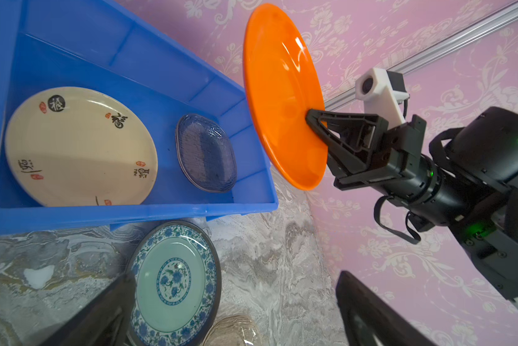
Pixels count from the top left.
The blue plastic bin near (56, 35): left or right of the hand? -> Left.
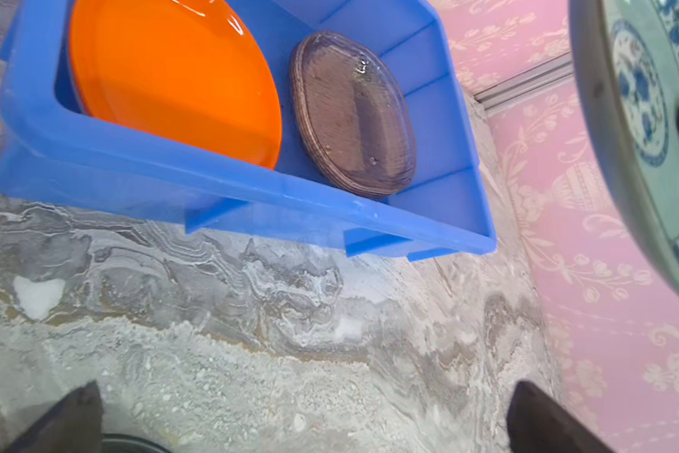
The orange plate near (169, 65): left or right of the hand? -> Left.
